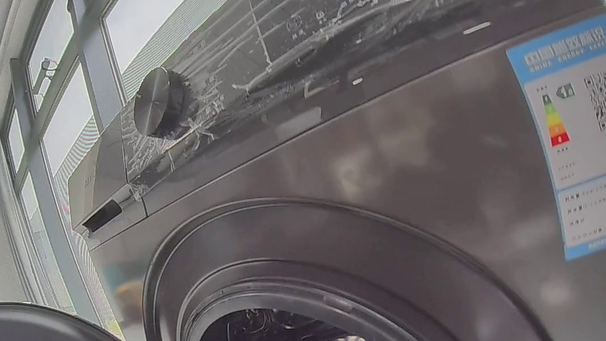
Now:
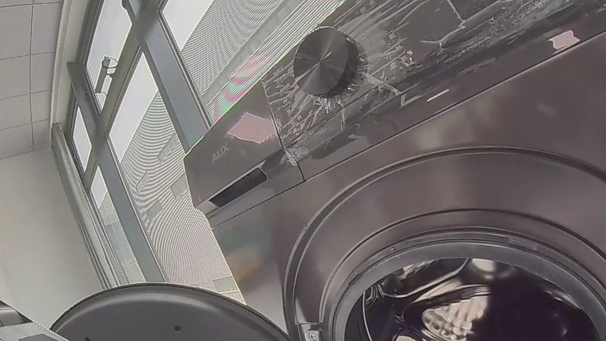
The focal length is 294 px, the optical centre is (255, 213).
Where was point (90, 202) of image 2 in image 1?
[19, 207]
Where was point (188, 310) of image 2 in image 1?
[50, 332]
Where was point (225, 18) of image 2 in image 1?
[161, 35]
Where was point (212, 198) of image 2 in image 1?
[85, 223]
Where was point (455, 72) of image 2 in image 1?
[263, 119]
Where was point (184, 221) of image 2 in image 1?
hidden
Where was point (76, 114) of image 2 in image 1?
[12, 113]
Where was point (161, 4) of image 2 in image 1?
[104, 12]
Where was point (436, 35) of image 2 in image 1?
[245, 79]
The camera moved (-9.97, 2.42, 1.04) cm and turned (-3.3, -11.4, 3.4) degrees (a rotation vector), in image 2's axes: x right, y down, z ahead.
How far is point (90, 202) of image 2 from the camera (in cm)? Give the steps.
In image 1: (19, 207)
Lens distortion: too large to triangulate
Depth ≈ 322.5 cm
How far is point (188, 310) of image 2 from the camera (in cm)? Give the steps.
In image 1: (50, 332)
Lens distortion: too large to triangulate
Depth ≈ 35.0 cm
